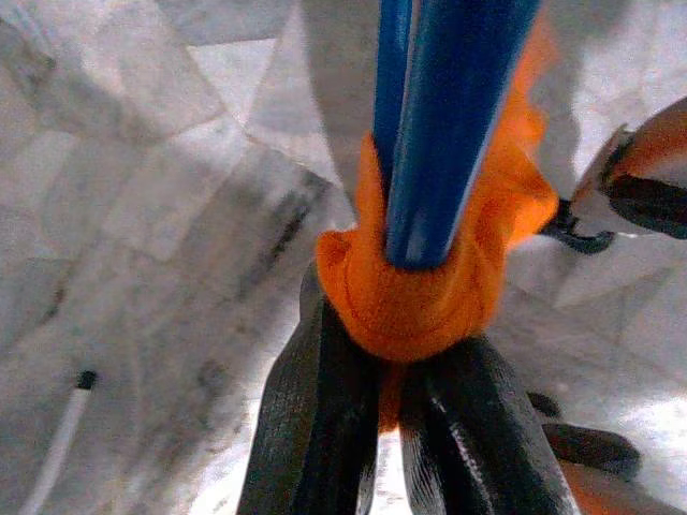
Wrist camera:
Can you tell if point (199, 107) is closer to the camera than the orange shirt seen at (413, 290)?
No
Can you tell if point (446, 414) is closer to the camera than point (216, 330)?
Yes
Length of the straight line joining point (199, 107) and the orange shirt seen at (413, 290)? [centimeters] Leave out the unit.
80.0
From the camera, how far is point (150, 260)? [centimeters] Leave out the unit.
76.9
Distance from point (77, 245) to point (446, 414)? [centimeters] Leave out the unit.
90.5
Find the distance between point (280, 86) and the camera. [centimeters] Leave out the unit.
74.6
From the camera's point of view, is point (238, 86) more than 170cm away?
No
